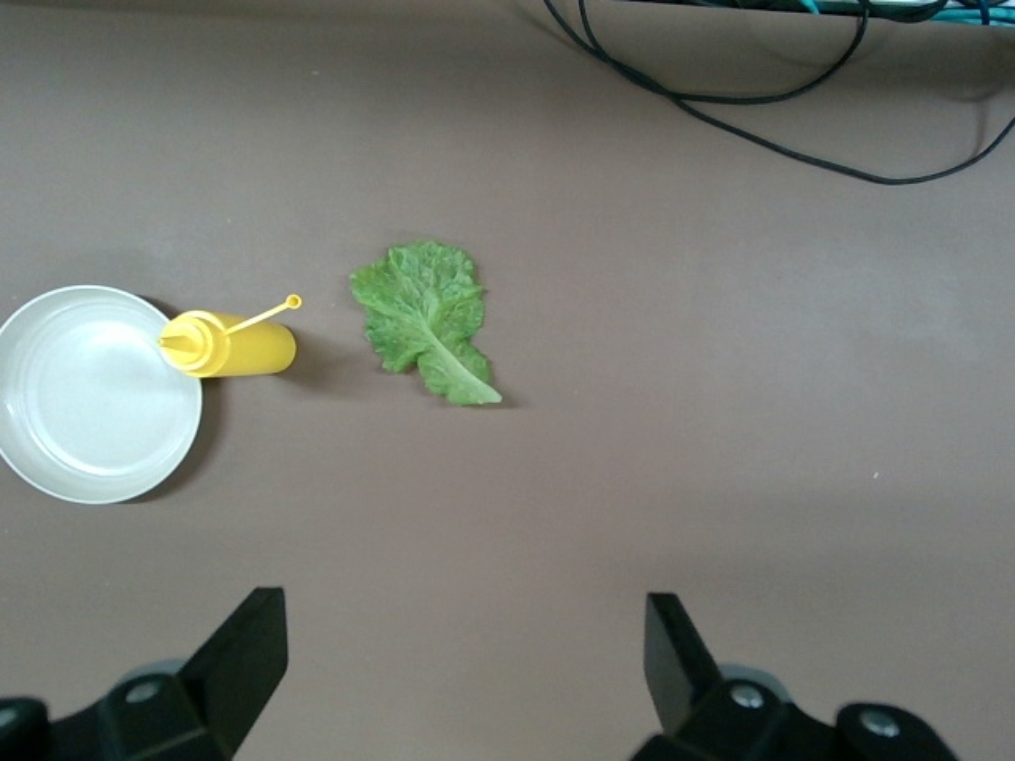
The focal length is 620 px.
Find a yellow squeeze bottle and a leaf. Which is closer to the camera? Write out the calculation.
Yellow squeeze bottle: pixel (210, 344), depth ≈ 42.2 cm
Leaf: pixel (421, 294), depth ≈ 55.3 cm
Compare the depths: 42.2 < 55.3
Answer: yellow squeeze bottle
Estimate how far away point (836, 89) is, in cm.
55.8
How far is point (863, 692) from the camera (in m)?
0.579
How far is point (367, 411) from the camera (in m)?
0.572
